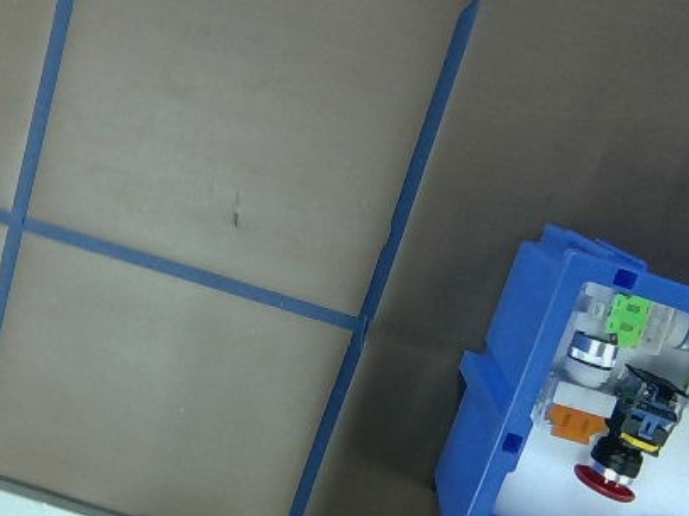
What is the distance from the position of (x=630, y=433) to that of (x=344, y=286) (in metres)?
0.197

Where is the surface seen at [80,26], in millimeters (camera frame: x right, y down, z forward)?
(-166, -146, 493)

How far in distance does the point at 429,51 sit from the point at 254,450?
0.958 ft

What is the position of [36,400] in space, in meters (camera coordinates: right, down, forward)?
(-0.216, 0.100, 0.540)

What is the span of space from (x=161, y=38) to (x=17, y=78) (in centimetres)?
9.7

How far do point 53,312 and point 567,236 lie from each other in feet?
1.112

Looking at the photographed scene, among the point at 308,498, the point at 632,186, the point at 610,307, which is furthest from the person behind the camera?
the point at 308,498

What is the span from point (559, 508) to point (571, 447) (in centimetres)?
4.4

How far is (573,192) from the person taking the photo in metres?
0.508

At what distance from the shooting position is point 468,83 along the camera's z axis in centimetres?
49.6

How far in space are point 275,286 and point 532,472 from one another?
209mm

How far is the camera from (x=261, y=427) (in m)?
0.540

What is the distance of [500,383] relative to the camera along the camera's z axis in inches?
17.13

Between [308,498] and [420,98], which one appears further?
[308,498]

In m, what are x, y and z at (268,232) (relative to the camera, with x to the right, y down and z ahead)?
(-0.050, -0.017, 0.515)

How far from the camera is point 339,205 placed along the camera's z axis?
51.1 centimetres

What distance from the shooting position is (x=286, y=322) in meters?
0.526

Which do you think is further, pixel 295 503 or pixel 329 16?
pixel 295 503

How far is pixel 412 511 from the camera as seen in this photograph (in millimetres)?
550

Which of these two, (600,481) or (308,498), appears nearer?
(600,481)

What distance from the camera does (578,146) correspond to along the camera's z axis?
0.503 m

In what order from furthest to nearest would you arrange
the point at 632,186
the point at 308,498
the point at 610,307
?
the point at 308,498 → the point at 632,186 → the point at 610,307

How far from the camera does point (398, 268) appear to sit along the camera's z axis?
1.700ft
